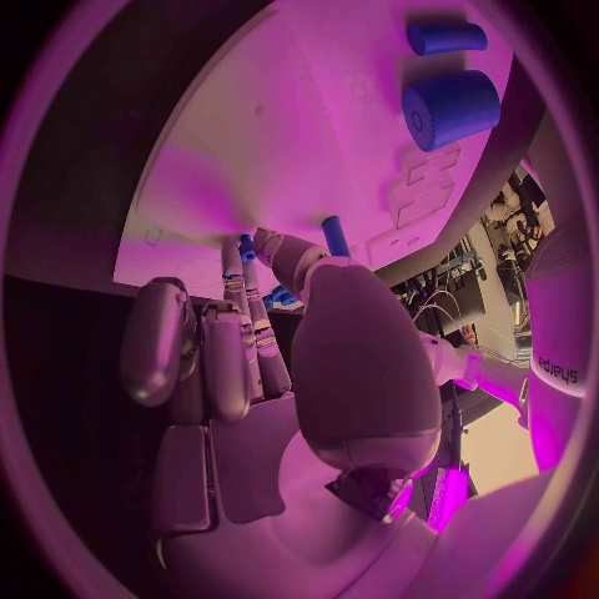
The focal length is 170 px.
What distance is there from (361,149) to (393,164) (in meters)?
0.037

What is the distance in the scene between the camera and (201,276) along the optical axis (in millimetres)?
174

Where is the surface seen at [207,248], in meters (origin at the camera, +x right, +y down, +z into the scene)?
(-0.080, -0.037, 0.139)

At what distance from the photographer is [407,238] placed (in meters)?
0.220

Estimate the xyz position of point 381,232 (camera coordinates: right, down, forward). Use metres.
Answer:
(0.117, -0.072, 0.203)

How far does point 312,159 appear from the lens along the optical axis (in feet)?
0.306

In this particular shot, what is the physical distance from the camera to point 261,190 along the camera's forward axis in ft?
0.342

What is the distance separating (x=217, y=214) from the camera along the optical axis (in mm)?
109

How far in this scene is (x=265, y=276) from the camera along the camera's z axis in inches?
8.67

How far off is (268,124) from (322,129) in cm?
3.1

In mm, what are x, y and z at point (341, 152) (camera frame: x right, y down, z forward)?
(31, -77, 93)

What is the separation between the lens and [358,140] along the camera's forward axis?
8.5 centimetres

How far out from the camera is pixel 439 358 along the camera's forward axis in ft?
1.025

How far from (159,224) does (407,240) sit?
1.019 feet

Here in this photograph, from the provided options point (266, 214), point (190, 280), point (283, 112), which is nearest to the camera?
point (283, 112)

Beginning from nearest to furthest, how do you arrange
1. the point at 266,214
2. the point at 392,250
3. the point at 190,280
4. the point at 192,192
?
the point at 192,192
the point at 266,214
the point at 190,280
the point at 392,250

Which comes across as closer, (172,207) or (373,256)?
(172,207)

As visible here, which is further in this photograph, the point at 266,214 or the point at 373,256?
the point at 373,256

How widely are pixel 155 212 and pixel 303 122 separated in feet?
0.345

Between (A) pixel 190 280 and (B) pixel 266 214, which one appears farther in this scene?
(A) pixel 190 280

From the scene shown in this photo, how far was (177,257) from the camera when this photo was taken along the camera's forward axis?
13.2 centimetres

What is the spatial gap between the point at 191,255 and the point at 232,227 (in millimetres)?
49
